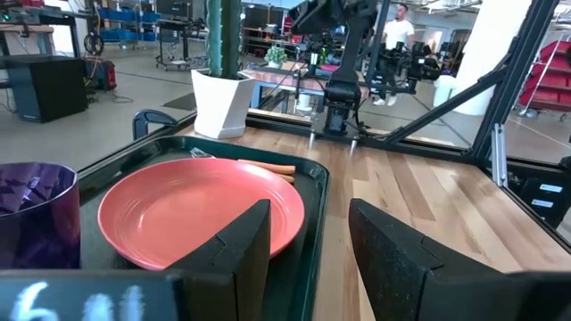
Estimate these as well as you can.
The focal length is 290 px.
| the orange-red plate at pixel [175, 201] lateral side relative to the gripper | left |
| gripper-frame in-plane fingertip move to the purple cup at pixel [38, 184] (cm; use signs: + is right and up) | -23, -5 |
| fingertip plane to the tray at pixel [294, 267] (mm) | 177 |
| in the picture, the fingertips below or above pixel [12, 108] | below |
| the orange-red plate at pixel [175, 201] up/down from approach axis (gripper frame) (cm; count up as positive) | -14 |
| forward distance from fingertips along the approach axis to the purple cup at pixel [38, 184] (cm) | 14 |
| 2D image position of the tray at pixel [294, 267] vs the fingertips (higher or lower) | lower |
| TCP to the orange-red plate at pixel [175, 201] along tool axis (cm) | 27 |
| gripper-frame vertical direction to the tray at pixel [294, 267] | down |
